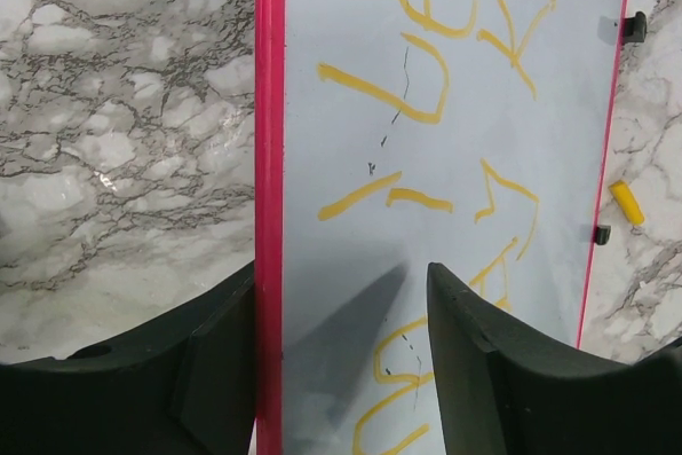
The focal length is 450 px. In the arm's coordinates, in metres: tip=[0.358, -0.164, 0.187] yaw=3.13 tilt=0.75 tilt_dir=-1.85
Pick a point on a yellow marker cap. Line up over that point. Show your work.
Yellow marker cap: at (624, 197)
Going straight down, the gripper lands at: (347, 273)
Error right in the image ≈ 0.259 m
Error up in the image ≈ 0.000 m
Image right, in the arm's axes = (cos(yaw), sin(yaw)) = (cos(3.13), sin(3.13)) = (-1.000, 0.012)
Image up, in the arm's axes = (-sin(yaw), cos(yaw)) = (-0.012, -1.000)
Move = error right × image right + error up × image up = 0.259 × (-1.000, 0.012) + 0.000 × (-0.012, -1.000) = (-0.259, 0.003) m
Target = tip + move = (0.358, -0.164) + (-0.259, 0.003) = (0.099, -0.161) m
Length of the move = √((-0.259)² + 0.003²) = 0.259 m
Already lined up (within 0.02 m)? 0.259 ≥ 0.02, so no
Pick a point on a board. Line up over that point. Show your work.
Board: at (436, 73)
Going straight down, the gripper lands at: (347, 273)
Error right in the image ≈ 0.032 m
Error up in the image ≈ 0.066 m
Image right, in the arm's axes = (cos(yaw), sin(yaw)) = (cos(3.13), sin(3.13)) = (-1.000, 0.012)
Image up, in the arm's axes = (-sin(yaw), cos(yaw)) = (-0.012, -1.000)
Move = error right × image right + error up × image up = 0.032 × (-1.000, 0.012) + 0.066 × (-0.012, -1.000) = (-0.033, -0.066) m
Target = tip + move = (0.358, -0.164) + (-0.033, -0.066) = (0.325, -0.230) m
Length of the move = √((-0.033)² + (-0.066)²) = 0.074 m
Already lined up (within 0.02 m)? 0.074 ≥ 0.02, so no
